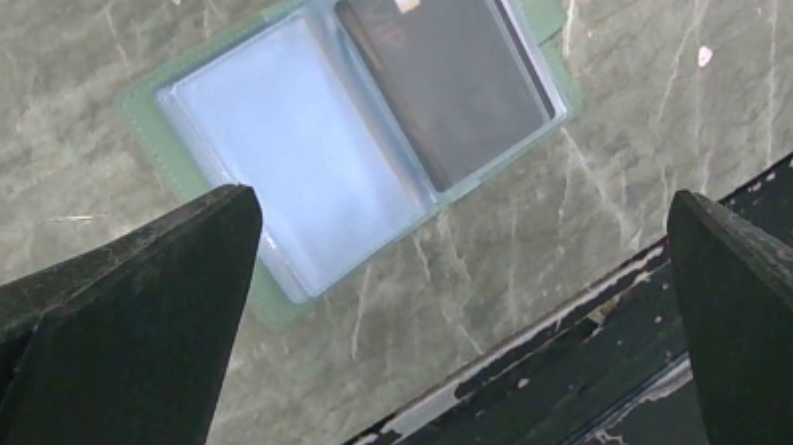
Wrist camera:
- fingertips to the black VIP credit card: 16 cm
